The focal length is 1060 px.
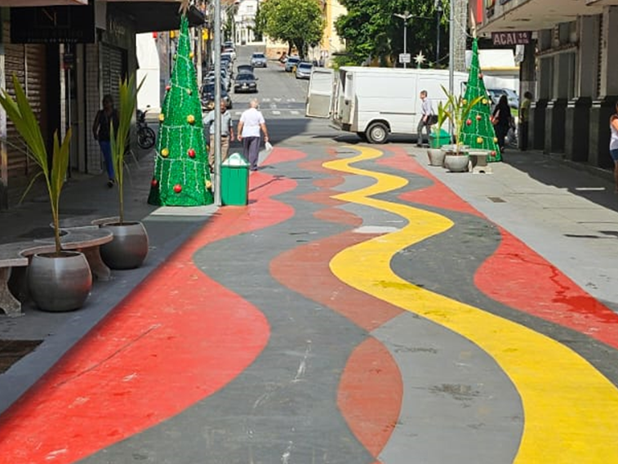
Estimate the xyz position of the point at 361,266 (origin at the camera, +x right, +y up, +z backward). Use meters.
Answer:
(0.60, -0.40, -12.13)

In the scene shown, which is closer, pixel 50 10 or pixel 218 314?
pixel 218 314

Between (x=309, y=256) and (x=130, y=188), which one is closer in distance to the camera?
(x=309, y=256)

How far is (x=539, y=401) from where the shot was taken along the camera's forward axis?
6.78 m

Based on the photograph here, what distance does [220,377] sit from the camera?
734 centimetres

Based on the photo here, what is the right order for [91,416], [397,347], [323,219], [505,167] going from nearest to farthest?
[91,416], [397,347], [323,219], [505,167]

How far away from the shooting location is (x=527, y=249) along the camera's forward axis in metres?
13.5

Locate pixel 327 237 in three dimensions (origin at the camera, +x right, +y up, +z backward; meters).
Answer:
(0.26, -0.07, -14.59)

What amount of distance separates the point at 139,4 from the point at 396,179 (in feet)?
27.5

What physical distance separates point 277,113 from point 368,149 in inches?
942

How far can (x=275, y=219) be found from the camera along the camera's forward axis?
651 inches

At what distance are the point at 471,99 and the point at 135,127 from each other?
423 inches

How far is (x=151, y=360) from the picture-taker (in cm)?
783

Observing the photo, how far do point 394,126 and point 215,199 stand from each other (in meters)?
19.5

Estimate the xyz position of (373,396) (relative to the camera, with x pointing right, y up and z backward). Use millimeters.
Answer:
(414, -1056, -6834)

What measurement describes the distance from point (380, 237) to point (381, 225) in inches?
52.4

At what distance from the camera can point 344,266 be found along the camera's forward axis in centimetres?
1213

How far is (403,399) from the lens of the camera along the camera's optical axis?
6786 millimetres

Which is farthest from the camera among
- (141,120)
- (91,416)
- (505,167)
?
(141,120)

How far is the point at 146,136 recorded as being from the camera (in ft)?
113

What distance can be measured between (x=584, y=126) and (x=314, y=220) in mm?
12800

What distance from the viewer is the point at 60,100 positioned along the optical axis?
2226 cm

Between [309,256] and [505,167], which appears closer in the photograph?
[309,256]
